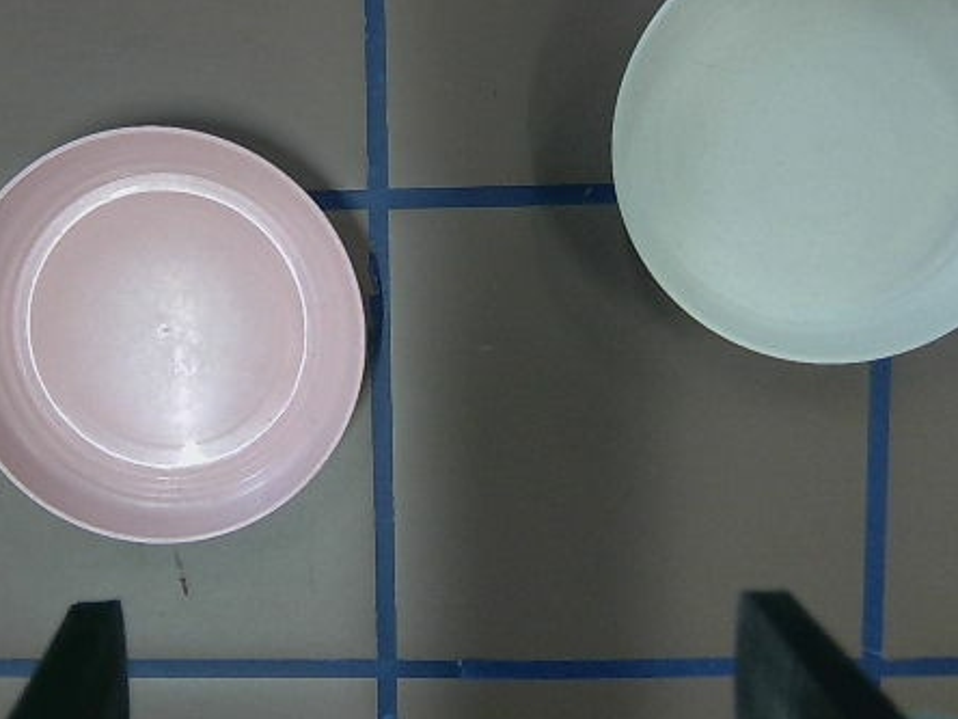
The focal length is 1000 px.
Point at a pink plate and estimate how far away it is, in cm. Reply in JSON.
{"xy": [158, 335], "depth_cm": 50.1}
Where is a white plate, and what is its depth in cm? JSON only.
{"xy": [827, 134], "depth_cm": 46.8}
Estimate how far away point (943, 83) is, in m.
0.461
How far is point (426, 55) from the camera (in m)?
0.481
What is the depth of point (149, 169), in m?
0.487
